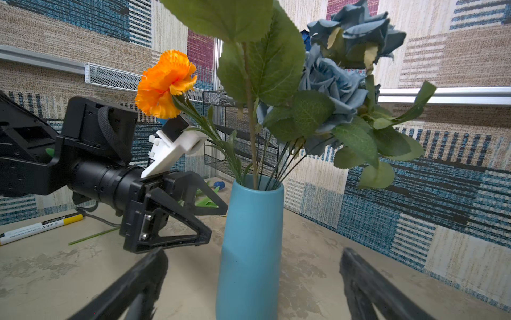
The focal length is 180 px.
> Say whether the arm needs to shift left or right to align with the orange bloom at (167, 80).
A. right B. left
B.
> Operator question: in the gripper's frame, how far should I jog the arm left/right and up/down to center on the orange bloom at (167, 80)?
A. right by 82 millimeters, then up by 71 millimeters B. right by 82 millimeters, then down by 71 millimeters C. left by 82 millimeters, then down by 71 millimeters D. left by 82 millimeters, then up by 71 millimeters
D.
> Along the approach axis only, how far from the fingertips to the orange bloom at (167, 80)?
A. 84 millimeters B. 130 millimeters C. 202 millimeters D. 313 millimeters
B.
